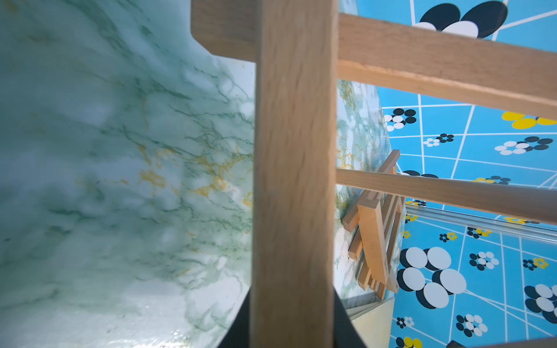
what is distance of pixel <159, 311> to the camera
approx. 113 mm
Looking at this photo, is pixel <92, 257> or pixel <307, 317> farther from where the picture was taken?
pixel <92, 257>
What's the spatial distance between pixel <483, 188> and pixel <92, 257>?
approx. 238 mm
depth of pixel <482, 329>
approx. 651 mm
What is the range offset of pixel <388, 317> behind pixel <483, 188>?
approx. 442 mm
